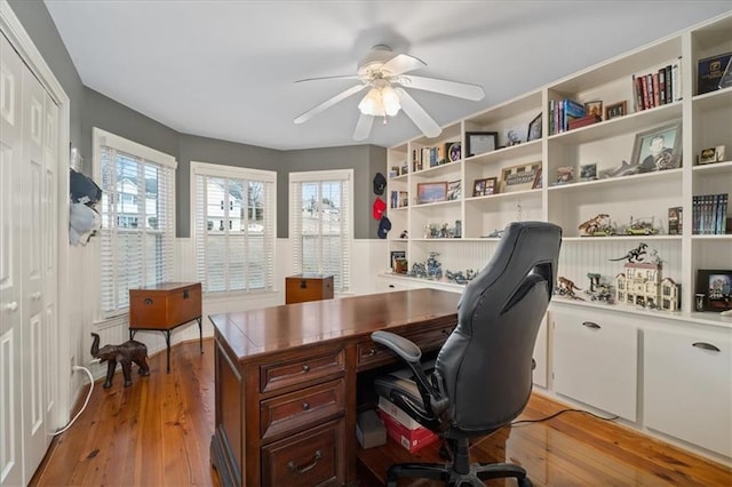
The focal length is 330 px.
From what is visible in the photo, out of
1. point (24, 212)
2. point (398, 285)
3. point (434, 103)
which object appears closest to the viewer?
point (24, 212)

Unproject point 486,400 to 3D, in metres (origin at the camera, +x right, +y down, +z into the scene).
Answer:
(0.45, 0.58, 1.22)

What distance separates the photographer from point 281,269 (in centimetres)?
449

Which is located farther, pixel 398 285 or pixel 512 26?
pixel 398 285

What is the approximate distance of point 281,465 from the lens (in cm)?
125

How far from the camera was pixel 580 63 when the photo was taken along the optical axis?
7.74 feet

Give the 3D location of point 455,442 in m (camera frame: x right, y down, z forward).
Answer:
(0.40, 0.90, 1.47)

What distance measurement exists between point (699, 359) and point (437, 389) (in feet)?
5.41

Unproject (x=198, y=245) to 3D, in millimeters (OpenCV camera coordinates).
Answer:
(-2022, 21, 3955)

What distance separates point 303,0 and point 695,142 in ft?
7.99

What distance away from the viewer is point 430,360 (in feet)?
5.84

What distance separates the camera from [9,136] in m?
1.38

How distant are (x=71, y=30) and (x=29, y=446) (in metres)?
2.32

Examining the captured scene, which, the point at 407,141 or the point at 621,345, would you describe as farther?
the point at 407,141

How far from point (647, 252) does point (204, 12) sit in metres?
3.21

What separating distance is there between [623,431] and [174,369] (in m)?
3.56

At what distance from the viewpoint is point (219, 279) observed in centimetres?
409

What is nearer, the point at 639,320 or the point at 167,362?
the point at 639,320

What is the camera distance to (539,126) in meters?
2.76

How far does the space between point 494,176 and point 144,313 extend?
11.8ft

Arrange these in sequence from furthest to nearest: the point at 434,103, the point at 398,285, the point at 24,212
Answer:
the point at 398,285
the point at 434,103
the point at 24,212

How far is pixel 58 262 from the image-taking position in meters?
2.06

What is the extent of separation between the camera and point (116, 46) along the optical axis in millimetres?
2137
